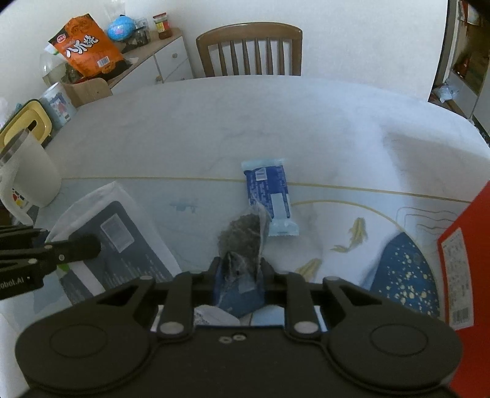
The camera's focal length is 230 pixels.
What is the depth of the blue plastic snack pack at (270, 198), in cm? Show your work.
Actual size: about 3.7 cm
Edge pixels: (250, 203), (288, 194)
Size in the image = sqrt((288 - 250)^2 + (203 - 194)^2) = 39 px
Depth = focal length * actual size / size in the image = 230 * 3.7 / 39 = 21.8 cm
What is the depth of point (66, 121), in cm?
41.7
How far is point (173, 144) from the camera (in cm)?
29.0
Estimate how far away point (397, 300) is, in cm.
15.9
